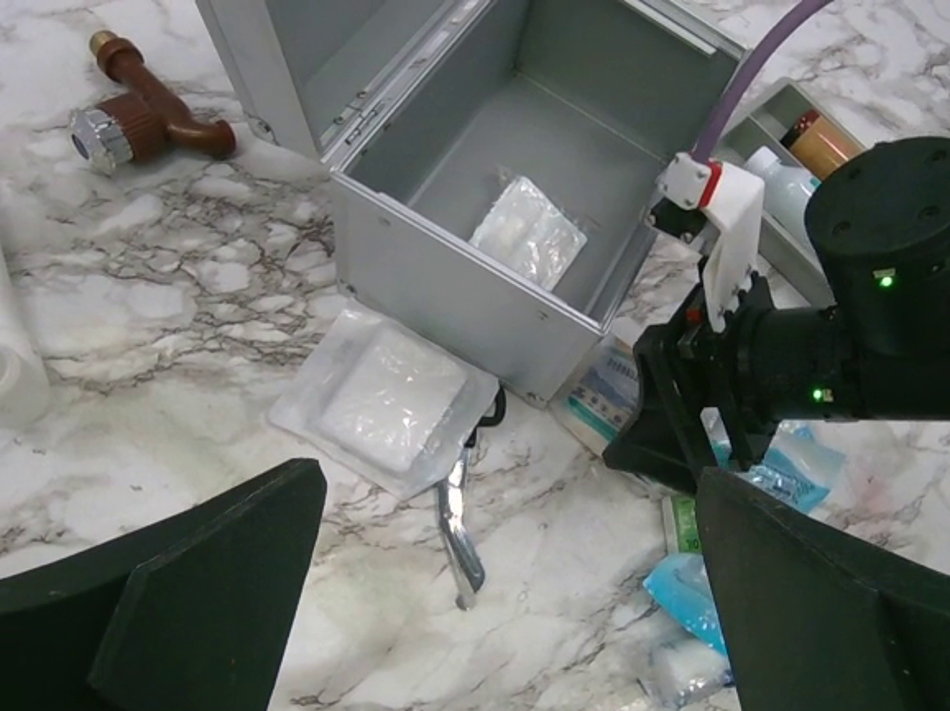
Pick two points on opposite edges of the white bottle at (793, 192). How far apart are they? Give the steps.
Actual size ≈ 4.2 cm
Opposite edges: (771, 215), (811, 174)
Size in the image = √((811 − 771)² + (215 − 174)²) = 57 px
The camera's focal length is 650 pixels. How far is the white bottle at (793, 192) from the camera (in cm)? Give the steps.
Distance from the camera = focal length × actual size ÷ size in the image = 650 × 4.2 ÷ 57 = 47.9 cm
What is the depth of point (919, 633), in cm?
6.2
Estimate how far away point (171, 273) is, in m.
0.398
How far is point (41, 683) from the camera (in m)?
0.065
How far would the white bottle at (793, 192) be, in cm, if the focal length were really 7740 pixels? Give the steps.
Distance from the camera = focal length × actual size ÷ size in the image = 7740 × 4.2 ÷ 57 = 570.3 cm
